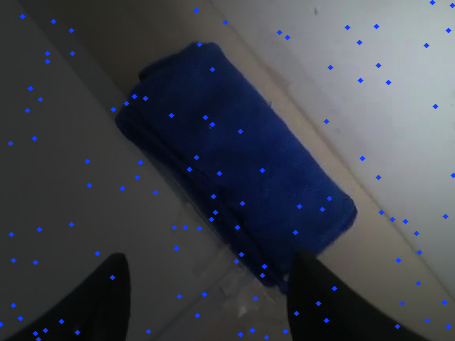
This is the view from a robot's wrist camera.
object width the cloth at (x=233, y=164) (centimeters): 7.0
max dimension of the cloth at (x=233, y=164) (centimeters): 14.3
